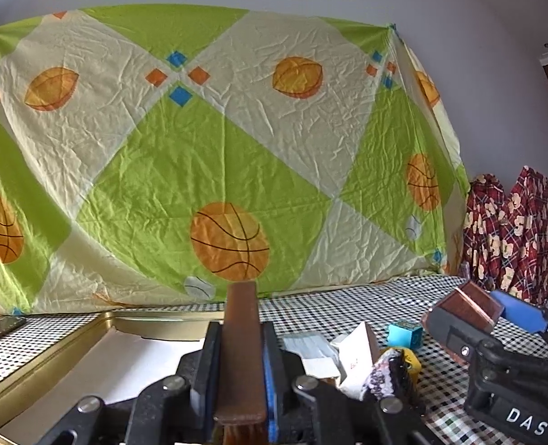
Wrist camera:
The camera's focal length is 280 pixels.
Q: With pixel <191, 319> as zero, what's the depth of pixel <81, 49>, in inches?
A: 3.0 inches
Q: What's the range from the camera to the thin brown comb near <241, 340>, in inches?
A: 4.0 inches
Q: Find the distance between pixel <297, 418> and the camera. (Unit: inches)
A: 2.5 inches
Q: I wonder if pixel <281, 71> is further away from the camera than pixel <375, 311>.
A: yes
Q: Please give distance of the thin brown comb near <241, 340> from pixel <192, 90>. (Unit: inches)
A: 21.6 inches
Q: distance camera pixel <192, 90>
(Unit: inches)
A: 20.3 inches
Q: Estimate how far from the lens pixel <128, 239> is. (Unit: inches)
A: 18.9 inches
